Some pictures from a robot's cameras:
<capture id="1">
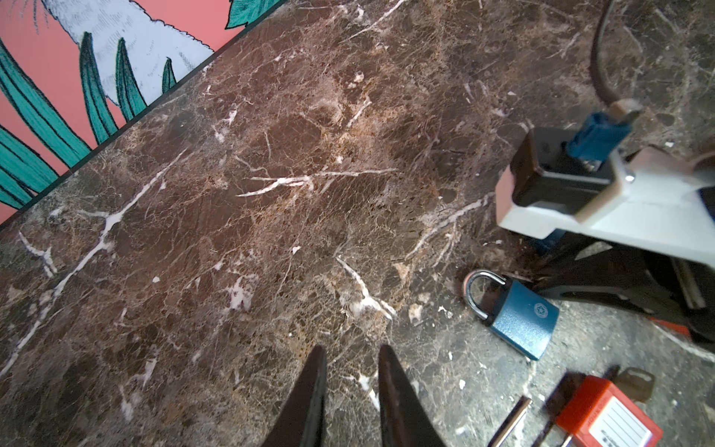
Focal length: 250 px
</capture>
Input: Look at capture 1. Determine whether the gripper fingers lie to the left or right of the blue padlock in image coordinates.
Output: left
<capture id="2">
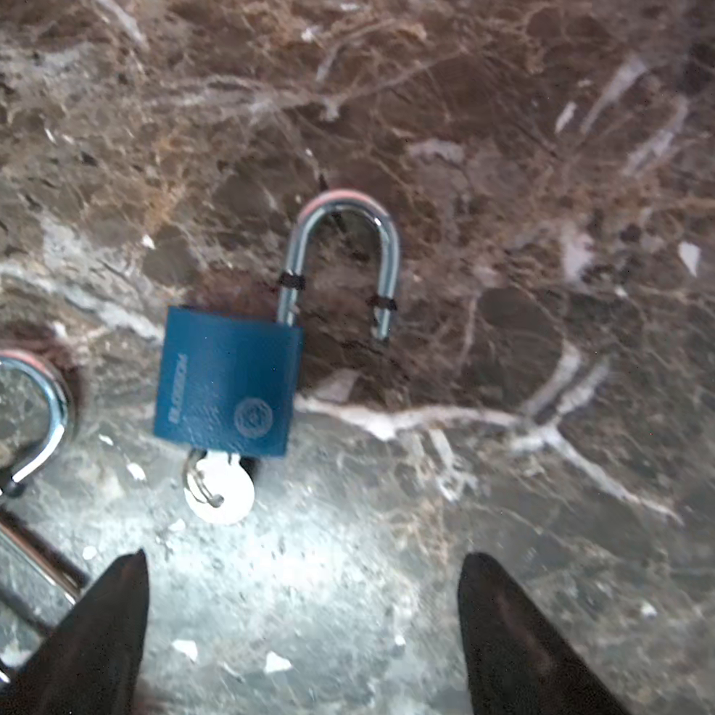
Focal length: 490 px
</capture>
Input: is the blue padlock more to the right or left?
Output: left
